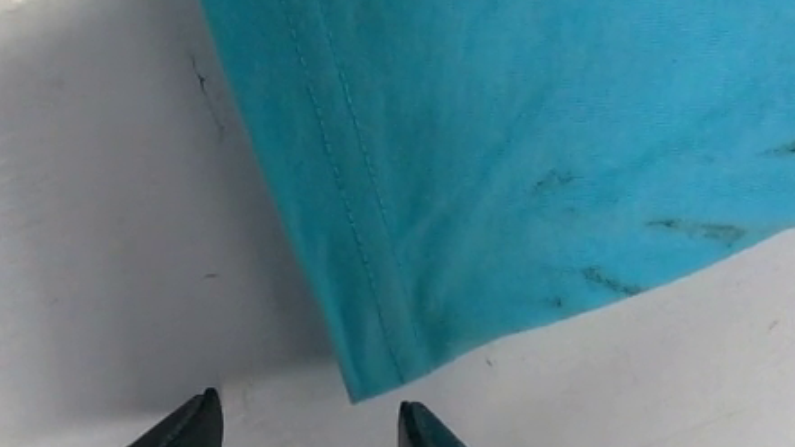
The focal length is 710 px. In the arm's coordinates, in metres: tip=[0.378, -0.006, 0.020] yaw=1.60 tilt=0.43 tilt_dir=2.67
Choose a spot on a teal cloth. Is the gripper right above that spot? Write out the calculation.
Teal cloth: pixel (525, 105)
Where the gripper would land: (301, 392)
Gap right in the image ≈ 0.040 m
Gap up in the image ≈ 0.062 m
Image right, in the arm's axes = (cos(yaw), sin(yaw)) = (cos(1.60), sin(1.60)) = (-0.029, 1.000)
Image up, in the arm's axes = (-sin(yaw), cos(yaw)) = (-1.000, -0.029)
Move = gap right × image right + gap up × image up = 0.040 × (-0.029, 1.000) + 0.062 × (-1.000, -0.029) = (-0.063, 0.038) m
New position = tip + move = (0.378, -0.006) + (-0.063, 0.038) = (0.315, 0.032) m
Length of the move = √((-0.063)² + 0.038²) = 0.074 m
Lined up (within 0.02 m)? 0.074 ≥ 0.02, so no
